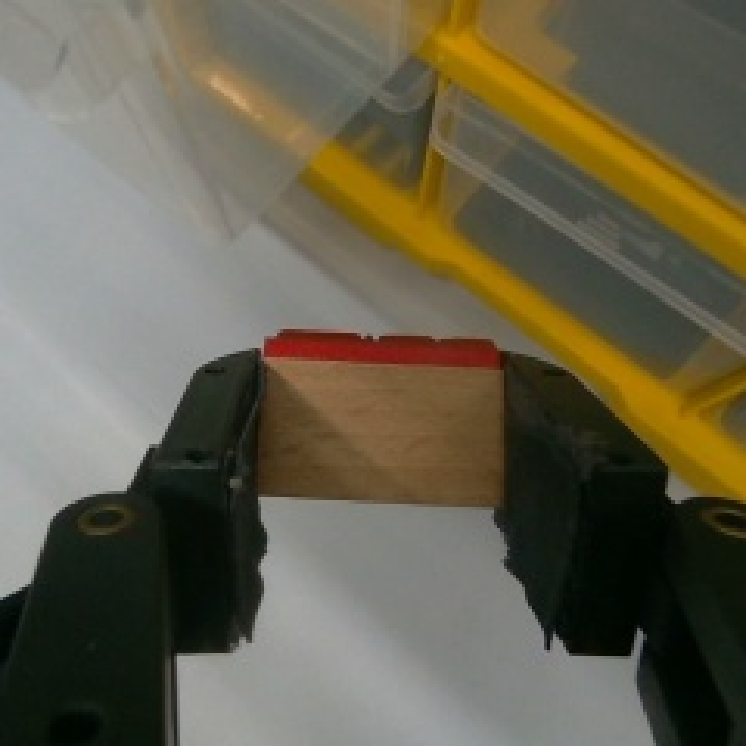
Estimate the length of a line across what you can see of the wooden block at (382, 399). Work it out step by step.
True span ≈ 2.1 cm
Edges: (379, 498), (385, 340)
Apparent span = √((385 - 379)² + (498 - 340)²) = 158 px
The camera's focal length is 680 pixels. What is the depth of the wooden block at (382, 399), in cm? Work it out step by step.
Depth = focal length × true span / apparent span = 680 × 2.1 / 158 = 9.0 cm
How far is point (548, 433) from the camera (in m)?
0.07
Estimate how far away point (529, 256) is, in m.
0.24
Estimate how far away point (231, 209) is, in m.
0.15
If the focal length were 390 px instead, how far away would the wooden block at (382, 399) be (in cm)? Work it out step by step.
Depth = focal length × true span / apparent span = 390 × 2.1 / 158 = 5.2 cm
